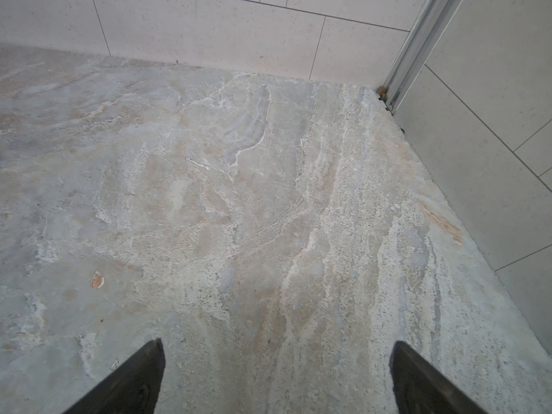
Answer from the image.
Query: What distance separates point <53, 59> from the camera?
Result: 299 millimetres
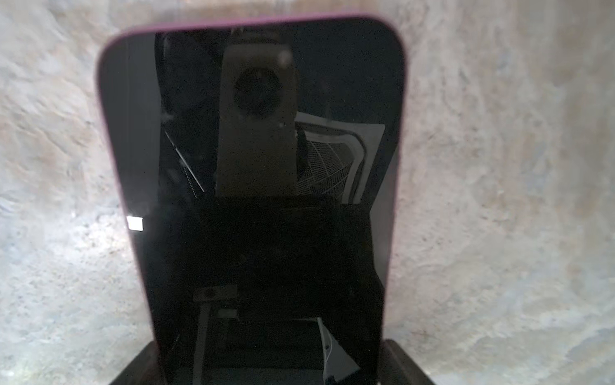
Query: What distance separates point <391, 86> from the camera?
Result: 78 millimetres
